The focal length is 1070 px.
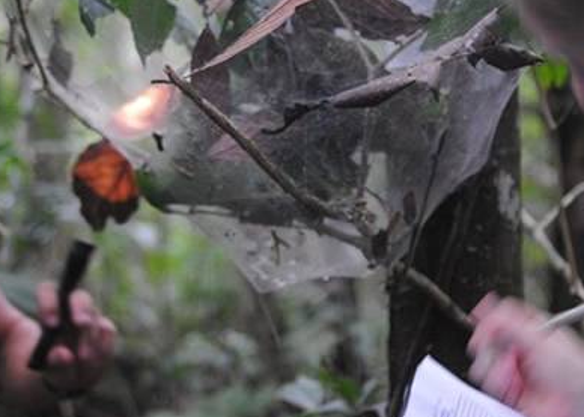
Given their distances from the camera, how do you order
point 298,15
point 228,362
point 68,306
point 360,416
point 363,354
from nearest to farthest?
point 298,15 → point 360,416 → point 68,306 → point 363,354 → point 228,362

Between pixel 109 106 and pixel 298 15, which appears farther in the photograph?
pixel 109 106

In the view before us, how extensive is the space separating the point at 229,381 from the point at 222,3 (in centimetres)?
327

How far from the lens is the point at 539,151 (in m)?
4.97

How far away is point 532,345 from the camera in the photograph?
971 millimetres

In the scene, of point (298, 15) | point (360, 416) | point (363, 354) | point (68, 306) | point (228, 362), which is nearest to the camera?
point (298, 15)

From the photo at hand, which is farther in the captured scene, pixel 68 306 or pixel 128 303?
pixel 128 303

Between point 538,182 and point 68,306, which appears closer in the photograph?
point 68,306

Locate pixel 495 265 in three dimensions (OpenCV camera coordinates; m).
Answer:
(0.28, 0.08, 1.44)

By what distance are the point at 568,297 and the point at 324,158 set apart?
153cm

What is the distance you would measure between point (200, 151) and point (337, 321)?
290 cm

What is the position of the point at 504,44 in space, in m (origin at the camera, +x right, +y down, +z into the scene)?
(0.22, -0.17, 1.10)

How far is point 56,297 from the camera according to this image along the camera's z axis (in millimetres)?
2057

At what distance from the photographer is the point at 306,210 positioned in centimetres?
129

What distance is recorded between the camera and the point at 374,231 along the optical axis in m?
1.29

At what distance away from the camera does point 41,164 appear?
4608mm

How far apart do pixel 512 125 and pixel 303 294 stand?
3.34m

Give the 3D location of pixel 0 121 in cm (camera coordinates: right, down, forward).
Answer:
(-133, -40, 495)

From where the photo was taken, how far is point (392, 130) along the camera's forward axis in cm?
128

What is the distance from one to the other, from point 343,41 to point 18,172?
10.2 feet

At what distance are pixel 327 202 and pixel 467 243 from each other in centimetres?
23

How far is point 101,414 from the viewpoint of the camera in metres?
4.54

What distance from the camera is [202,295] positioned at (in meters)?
5.01
